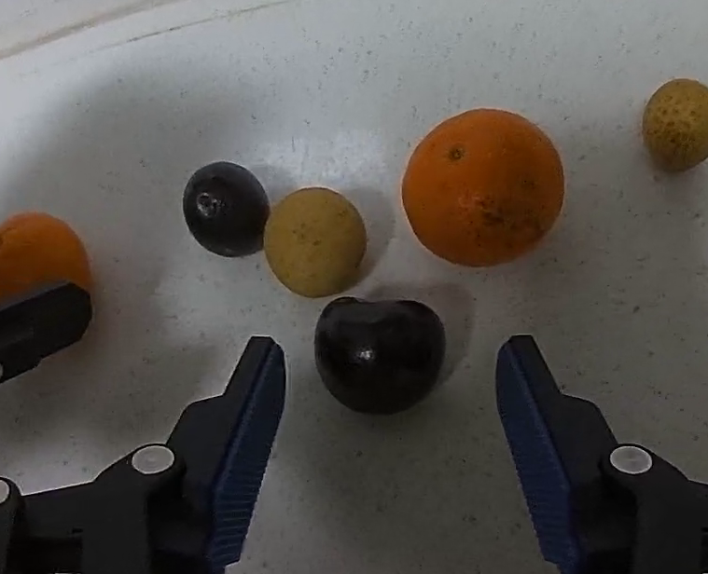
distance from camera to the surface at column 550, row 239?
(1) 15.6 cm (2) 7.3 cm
(1) 15.6 cm
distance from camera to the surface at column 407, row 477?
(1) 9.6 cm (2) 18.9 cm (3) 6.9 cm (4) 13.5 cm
(4) 13.5 cm
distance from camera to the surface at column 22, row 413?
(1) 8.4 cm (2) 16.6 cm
(2) 16.6 cm
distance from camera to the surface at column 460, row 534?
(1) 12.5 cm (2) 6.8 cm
(1) 12.5 cm
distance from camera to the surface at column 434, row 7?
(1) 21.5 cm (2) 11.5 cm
(1) 21.5 cm
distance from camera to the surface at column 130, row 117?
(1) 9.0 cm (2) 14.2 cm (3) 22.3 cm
(3) 22.3 cm
